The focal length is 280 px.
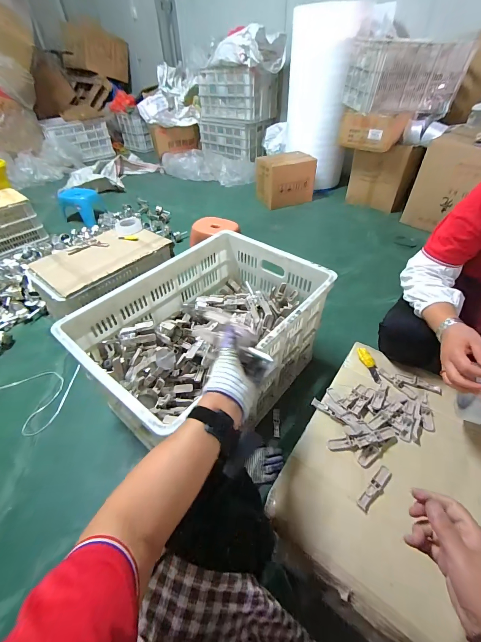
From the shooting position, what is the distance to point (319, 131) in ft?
7.532

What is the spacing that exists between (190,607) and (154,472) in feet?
0.557

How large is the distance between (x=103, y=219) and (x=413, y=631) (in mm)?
2403

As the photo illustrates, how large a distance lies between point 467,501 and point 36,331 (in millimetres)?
1575

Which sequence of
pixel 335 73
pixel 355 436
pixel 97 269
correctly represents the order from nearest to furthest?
pixel 355 436, pixel 97 269, pixel 335 73

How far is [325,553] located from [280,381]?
50.6 cm

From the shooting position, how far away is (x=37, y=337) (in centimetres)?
126.6

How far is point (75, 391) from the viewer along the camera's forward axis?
3.477 feet

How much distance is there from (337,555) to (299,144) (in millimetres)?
2784

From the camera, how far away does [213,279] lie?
1.151 metres

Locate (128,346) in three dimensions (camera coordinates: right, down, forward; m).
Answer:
(-0.334, 0.077, 0.842)

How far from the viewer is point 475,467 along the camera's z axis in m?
0.550

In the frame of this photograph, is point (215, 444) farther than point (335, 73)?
No

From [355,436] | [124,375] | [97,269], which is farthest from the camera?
[97,269]

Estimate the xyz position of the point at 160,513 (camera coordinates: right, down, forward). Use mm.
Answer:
(-85, 203, 297)

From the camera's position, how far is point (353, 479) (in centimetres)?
55.5

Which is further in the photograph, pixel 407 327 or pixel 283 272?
pixel 283 272

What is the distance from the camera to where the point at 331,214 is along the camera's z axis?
7.397ft

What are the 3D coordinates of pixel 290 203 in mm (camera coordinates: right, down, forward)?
(392, -929, 2227)

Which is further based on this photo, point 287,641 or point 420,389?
point 420,389

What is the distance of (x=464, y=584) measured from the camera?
0.285m

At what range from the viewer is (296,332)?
33.32 inches

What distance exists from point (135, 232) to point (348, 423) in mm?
1218
